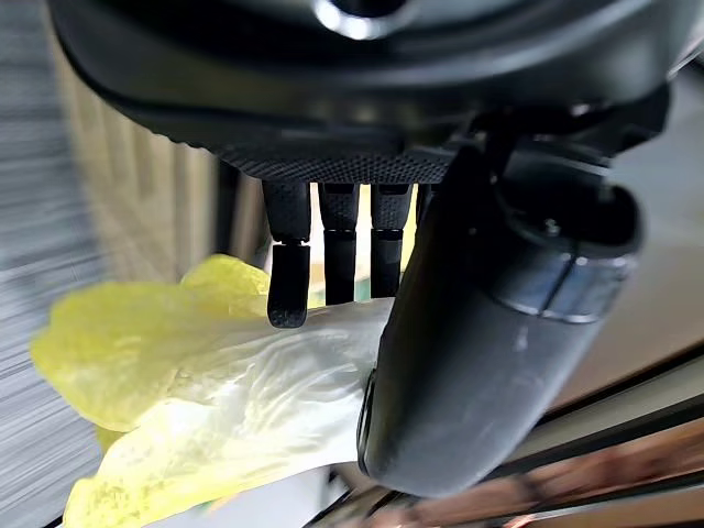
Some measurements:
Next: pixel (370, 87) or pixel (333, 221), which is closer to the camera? pixel (370, 87)
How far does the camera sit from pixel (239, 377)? approx. 13.7 cm
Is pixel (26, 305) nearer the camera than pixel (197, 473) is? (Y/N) N
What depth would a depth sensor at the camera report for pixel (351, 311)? approx. 14.8 cm
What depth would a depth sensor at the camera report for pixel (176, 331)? approx. 14.6 cm
